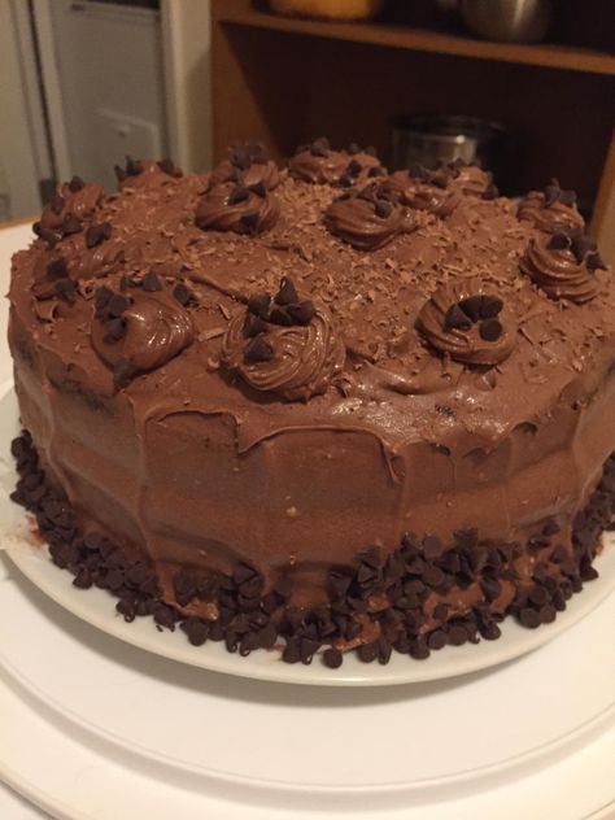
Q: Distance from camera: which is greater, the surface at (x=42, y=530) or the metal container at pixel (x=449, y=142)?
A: I'd go with the metal container at pixel (x=449, y=142).
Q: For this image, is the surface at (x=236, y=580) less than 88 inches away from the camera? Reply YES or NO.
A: YES
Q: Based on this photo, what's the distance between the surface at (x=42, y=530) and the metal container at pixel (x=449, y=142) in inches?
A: Close to 43.5 inches.
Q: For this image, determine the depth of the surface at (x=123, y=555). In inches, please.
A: It's about 38.6 inches away.
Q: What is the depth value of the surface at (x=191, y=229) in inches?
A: The surface at (x=191, y=229) sits about 41.9 inches away.
